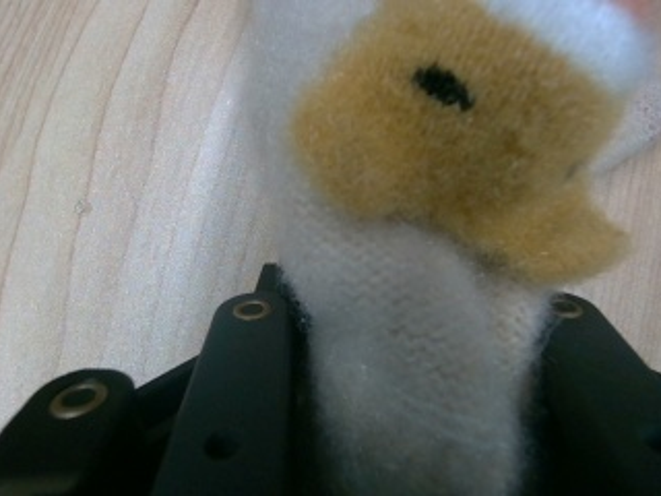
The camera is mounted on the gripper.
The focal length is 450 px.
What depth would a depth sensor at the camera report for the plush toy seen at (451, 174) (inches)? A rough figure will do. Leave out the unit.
3
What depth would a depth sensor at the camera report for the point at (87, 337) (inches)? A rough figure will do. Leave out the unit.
4
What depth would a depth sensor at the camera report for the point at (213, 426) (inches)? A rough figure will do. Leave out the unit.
2
